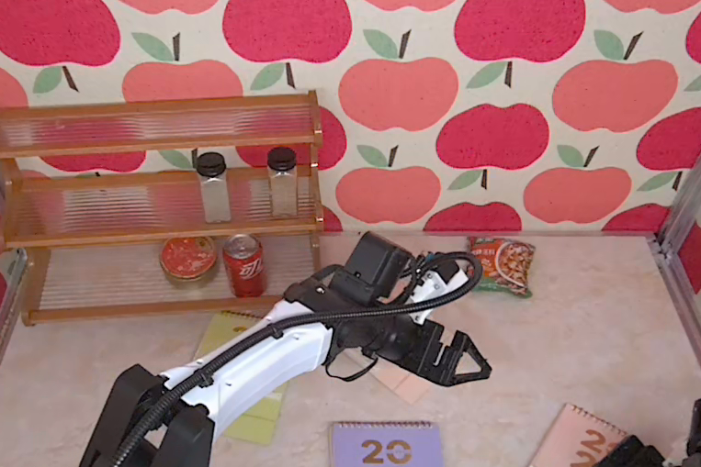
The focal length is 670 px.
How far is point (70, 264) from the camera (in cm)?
119.5
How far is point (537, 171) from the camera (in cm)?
117.2
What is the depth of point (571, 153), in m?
1.142
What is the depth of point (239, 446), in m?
0.966
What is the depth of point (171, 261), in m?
1.130
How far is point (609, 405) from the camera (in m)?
1.010
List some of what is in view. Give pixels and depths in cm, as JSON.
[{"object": "flat red tin can", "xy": [187, 261], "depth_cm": 112.8}]
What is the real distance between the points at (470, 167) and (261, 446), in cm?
59.6
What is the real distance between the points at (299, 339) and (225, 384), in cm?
9.8
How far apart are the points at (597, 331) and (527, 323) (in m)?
0.111
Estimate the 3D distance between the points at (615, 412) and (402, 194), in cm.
50.0
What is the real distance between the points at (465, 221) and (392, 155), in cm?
19.9
